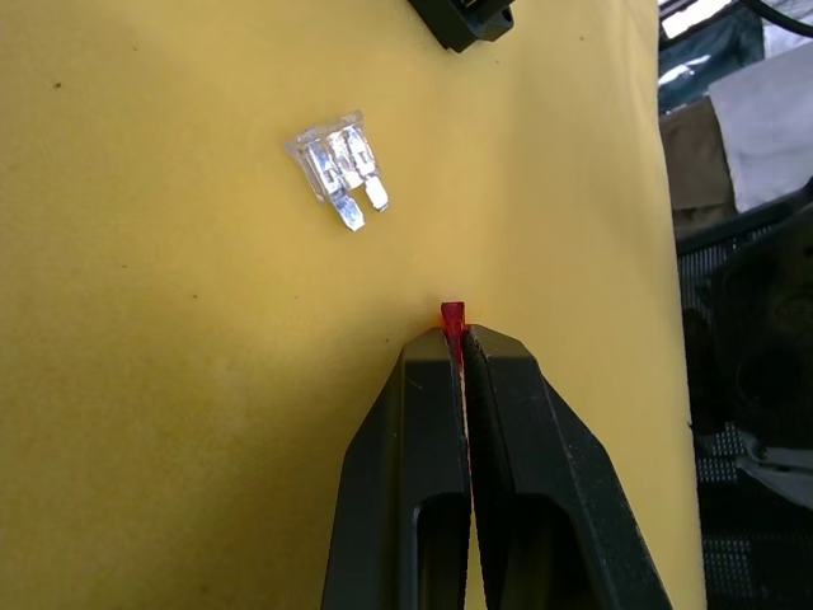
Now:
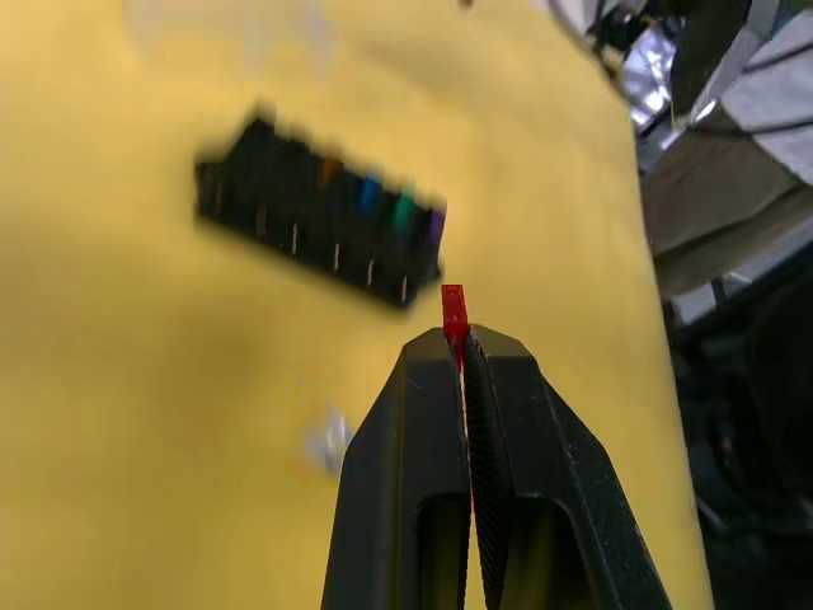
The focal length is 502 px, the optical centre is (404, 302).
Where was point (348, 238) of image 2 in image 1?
out of view
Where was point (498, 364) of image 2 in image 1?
on the gripper
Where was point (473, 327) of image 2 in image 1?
on the gripper
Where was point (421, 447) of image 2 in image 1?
on the gripper
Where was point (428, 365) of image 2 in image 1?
on the gripper
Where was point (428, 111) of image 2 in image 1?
out of view
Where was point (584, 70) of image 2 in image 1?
out of view
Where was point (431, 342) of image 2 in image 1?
on the gripper
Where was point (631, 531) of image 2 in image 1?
on the gripper
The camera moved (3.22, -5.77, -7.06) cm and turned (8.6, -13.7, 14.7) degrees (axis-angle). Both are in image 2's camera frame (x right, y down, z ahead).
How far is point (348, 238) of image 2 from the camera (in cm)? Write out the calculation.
In image 1: out of view, so can't triangulate
Estimated depth ≈ 19.7 cm
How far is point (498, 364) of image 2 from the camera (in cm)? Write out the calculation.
In image 1: it moves with the camera, so can't triangulate
Estimated depth ≈ 7.6 cm
